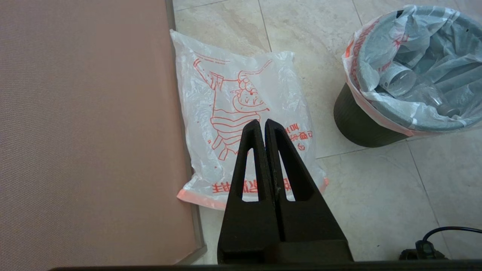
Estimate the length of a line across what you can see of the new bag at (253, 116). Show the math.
Actual size ≈ 33.3 cm
Edges: (183, 120), (310, 114)
Size in the image = √((310 - 183)² + (120 - 114)²) = 127 px
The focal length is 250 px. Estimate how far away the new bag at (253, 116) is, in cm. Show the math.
Depth = focal length · actual size / size in the image = 250 · 33.3 / 127 = 65.6 cm
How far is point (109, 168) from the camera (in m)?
0.35
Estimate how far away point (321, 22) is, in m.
0.83
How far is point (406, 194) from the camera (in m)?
0.66
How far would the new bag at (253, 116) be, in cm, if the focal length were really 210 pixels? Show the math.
Depth = focal length · actual size / size in the image = 210 · 33.3 / 127 = 55.1 cm
